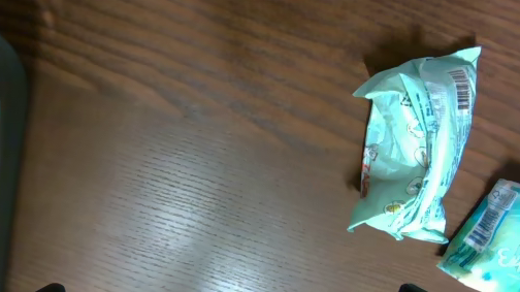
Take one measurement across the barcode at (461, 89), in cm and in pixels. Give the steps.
Physical size ≈ 2.4 cm
Edges: (456, 69), (467, 109)
Apparent size = √((467 − 456)² + (109 − 69)²) = 41 px
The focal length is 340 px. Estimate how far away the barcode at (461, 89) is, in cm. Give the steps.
Depth = focal length × physical size ÷ apparent size = 340 × 2.4 ÷ 41 = 19.9 cm
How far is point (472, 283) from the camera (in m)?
0.225
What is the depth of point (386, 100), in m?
0.193
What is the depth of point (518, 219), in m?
0.207
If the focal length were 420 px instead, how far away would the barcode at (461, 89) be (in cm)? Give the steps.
Depth = focal length × physical size ÷ apparent size = 420 × 2.4 ÷ 41 = 24.6 cm
